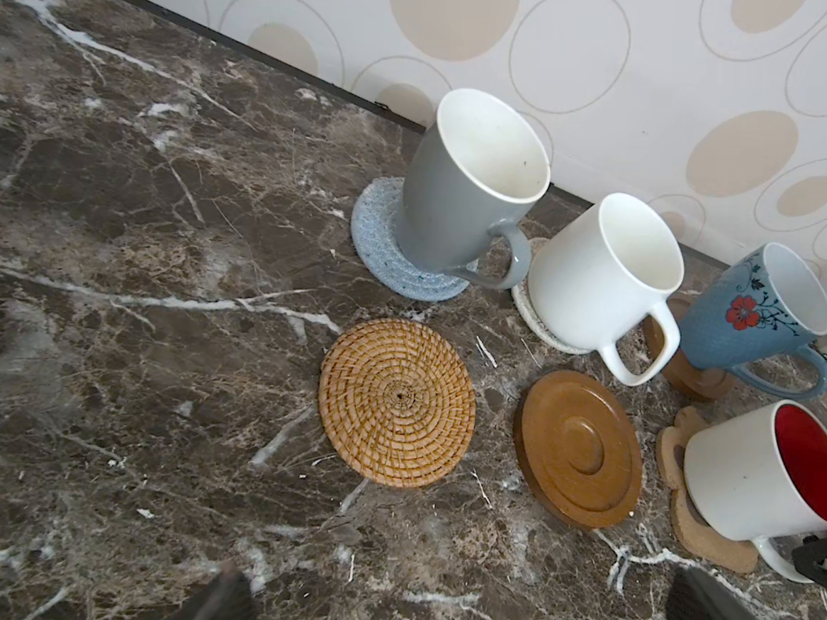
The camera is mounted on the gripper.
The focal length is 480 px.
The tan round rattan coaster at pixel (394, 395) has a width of 105 millimeters.
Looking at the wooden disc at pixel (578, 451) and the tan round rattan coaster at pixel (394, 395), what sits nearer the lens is the tan round rattan coaster.
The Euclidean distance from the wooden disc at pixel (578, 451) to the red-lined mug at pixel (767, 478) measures 127 millimeters.
